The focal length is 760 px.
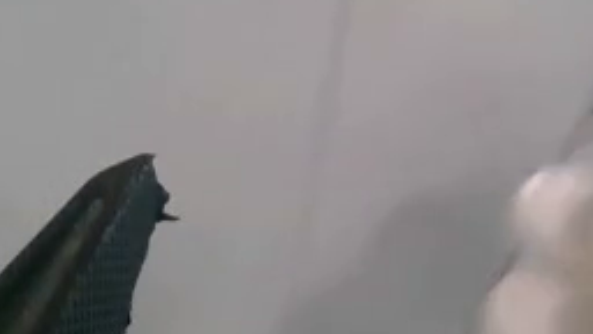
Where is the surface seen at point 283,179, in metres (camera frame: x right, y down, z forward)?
(-0.004, 0.005, 0.267)

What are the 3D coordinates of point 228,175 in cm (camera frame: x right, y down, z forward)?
(-2.2, 0.3, 25.0)

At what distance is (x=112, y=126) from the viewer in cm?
21.3

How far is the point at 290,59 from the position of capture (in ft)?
0.785

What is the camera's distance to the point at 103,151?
0.215 meters

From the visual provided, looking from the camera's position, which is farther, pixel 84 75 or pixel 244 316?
pixel 244 316

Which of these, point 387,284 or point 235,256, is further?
point 387,284

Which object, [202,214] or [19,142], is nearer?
[19,142]

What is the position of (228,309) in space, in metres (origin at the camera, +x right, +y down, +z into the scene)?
(-0.025, 0.054, 0.288)

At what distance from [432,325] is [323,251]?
0.424 feet

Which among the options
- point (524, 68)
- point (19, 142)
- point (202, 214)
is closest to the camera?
point (19, 142)

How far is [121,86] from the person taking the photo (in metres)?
0.208

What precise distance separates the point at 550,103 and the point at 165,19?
0.212 m

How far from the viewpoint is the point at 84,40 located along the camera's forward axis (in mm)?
195

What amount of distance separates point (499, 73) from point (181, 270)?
152 millimetres

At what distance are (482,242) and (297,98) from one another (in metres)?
0.180

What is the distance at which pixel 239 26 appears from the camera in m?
0.221

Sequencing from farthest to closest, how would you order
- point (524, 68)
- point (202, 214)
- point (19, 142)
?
point (524, 68)
point (202, 214)
point (19, 142)

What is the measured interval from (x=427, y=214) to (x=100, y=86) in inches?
7.00

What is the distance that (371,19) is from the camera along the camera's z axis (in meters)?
0.252

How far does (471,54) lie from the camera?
295mm

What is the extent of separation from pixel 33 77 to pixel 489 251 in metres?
0.280

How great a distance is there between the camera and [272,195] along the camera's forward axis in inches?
10.56
